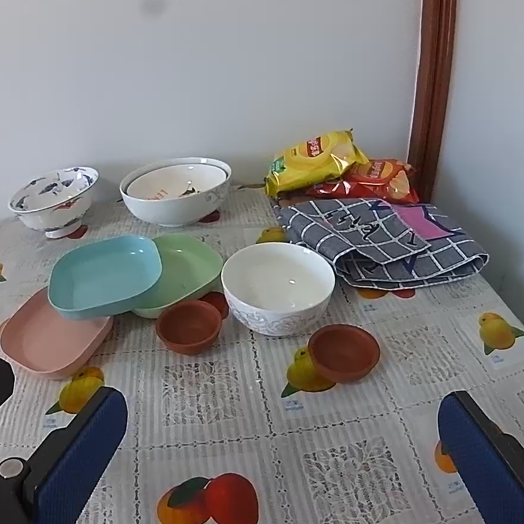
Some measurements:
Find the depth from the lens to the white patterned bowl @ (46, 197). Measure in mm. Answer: It's about 599 millimeters away.
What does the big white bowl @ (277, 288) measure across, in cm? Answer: Somewhere near 12.3 centimeters.
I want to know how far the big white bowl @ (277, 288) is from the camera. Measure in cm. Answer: Its depth is about 44.1 centimeters.
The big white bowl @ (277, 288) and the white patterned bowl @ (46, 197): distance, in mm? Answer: approx 519 millimeters
